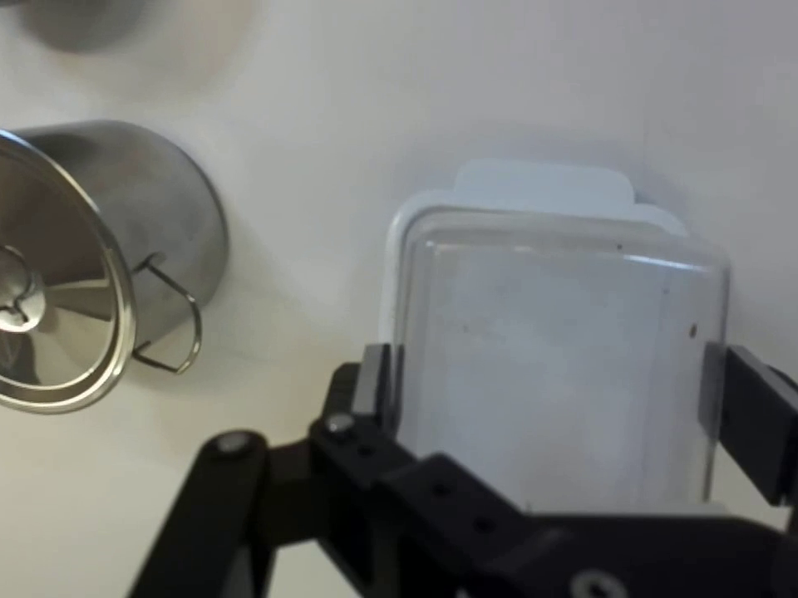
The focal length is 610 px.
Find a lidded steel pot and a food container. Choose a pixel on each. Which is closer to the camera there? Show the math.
Lidded steel pot: pixel (47, 257), depth ≈ 19.8 cm
Food container: pixel (556, 286), depth ≈ 17.2 cm
Depths: 17.2 < 19.8
Answer: food container
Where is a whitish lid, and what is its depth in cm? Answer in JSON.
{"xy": [542, 184], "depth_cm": 21.7}
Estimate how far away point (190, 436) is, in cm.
31.0
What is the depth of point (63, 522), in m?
0.36
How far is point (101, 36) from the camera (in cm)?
24.5
